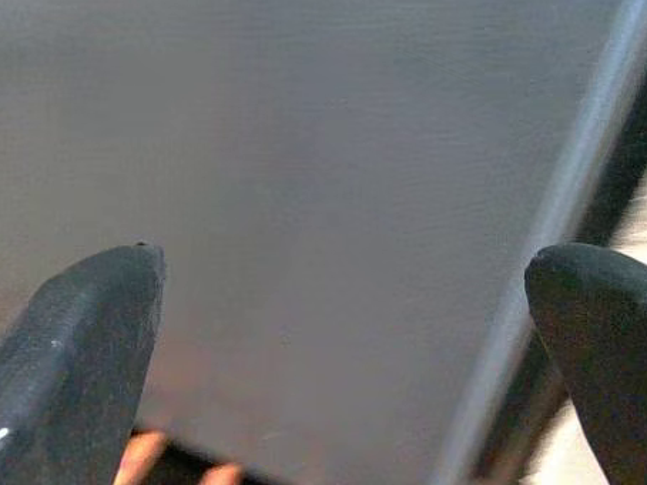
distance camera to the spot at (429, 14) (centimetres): 19.6
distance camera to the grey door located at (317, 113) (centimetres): 22.2
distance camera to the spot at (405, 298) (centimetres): 24.6
